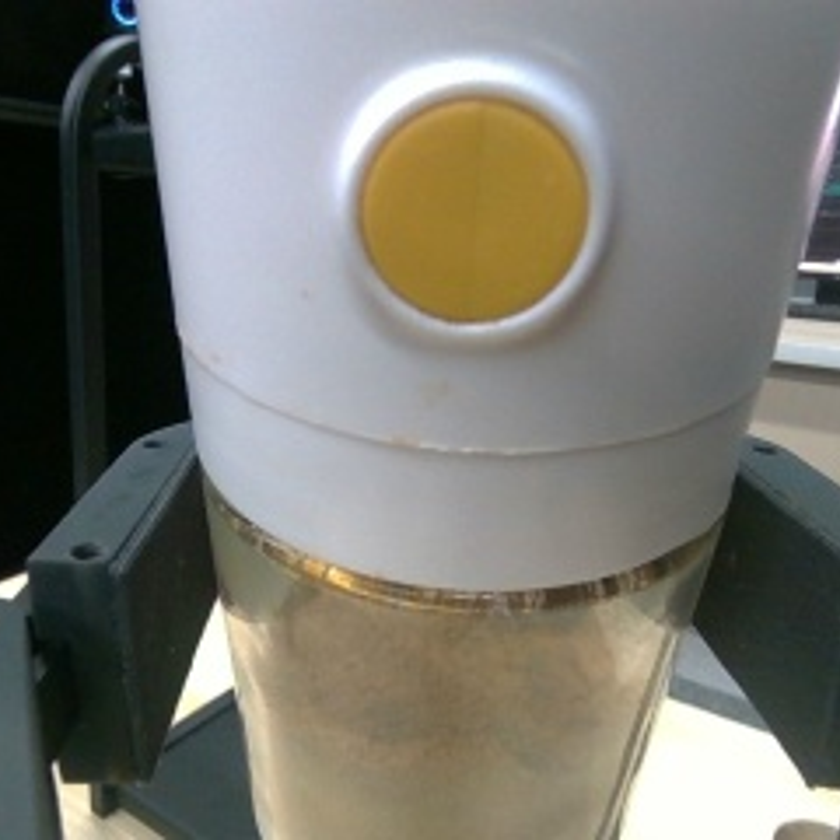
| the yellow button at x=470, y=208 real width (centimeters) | 1.5 |
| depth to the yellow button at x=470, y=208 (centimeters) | 4.9 |
